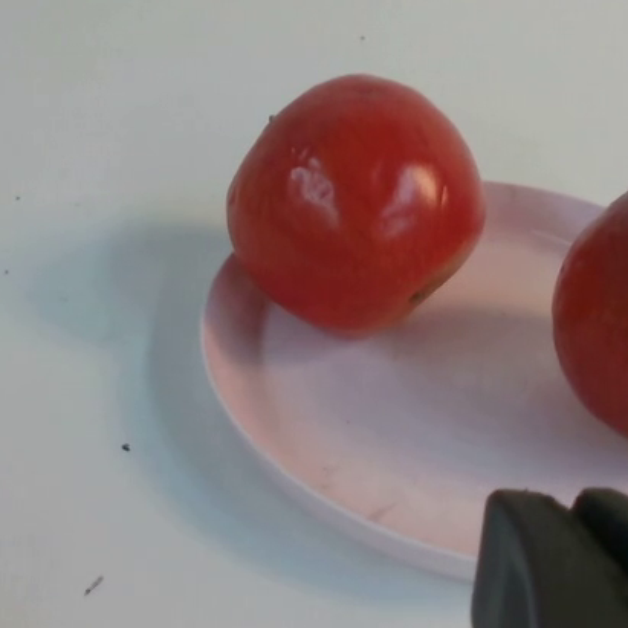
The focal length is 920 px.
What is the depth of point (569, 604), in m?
0.08
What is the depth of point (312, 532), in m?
0.27
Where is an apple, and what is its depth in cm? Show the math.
Position in the image: (358, 202)
Edges: (258, 286), (448, 121)
Apparent span = √((448 - 258)² + (286 - 121)²) = 252 px
True span ≈ 7.7 cm
Distance from the camera = focal length × true span / apparent span = 920 × 7.7 / 252 = 28.1 cm
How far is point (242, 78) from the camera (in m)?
0.48
